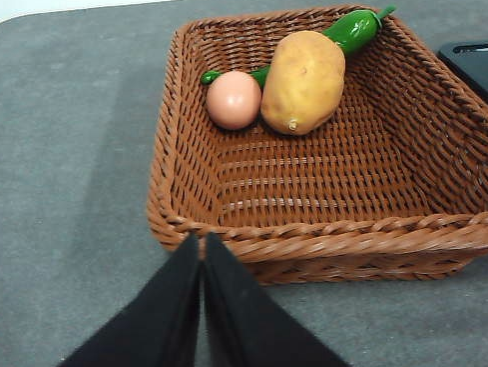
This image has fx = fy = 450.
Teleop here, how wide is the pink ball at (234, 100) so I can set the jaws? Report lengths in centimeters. 4.2
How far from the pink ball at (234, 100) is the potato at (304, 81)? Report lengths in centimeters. 5.5
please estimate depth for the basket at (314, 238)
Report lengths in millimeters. 195
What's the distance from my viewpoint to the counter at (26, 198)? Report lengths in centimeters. 33.3
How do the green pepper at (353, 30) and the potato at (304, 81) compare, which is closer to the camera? potato
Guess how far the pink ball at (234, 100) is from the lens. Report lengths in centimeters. 33.7
